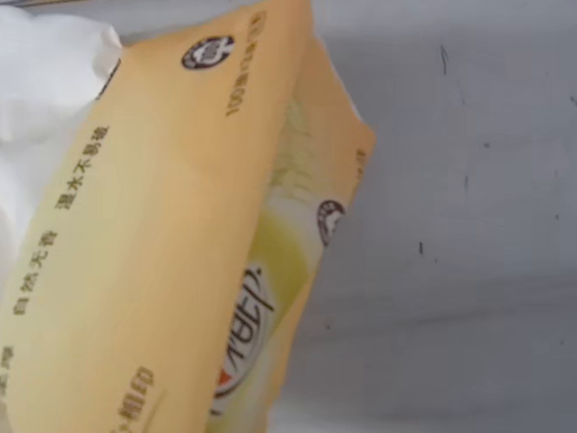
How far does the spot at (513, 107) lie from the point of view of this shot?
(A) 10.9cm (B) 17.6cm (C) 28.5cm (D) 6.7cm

C

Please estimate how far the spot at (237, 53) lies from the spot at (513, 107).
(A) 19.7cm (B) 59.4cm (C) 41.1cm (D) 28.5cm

A

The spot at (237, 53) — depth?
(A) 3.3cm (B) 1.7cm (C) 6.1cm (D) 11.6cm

D

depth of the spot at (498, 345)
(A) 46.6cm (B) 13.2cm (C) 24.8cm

C

